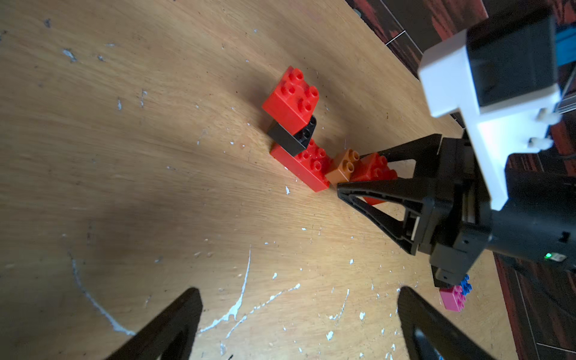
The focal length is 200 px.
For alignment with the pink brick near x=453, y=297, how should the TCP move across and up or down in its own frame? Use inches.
The in-plane displacement from the gripper axis to the pink brick near x=453, y=297 amounts to 10.1 inches right and 8.5 inches down.
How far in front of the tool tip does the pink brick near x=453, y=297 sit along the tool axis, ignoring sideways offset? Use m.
Measured along the approach axis, the fingertips are short of the pink brick near x=453, y=297 by 0.150 metres.
